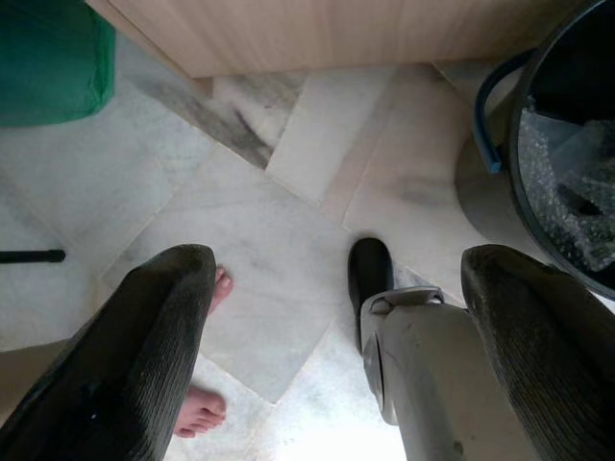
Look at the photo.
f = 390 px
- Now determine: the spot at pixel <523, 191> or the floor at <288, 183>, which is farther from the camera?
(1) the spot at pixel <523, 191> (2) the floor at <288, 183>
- 2
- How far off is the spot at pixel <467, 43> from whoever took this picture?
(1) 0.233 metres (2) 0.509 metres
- 2
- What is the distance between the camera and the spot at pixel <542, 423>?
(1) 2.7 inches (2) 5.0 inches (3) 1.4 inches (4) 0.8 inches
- 1
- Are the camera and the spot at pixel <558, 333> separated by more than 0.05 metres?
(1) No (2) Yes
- 2
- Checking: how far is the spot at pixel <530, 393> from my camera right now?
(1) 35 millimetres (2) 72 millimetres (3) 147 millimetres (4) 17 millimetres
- 2
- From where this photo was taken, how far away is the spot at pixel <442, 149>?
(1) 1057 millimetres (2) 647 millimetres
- 2
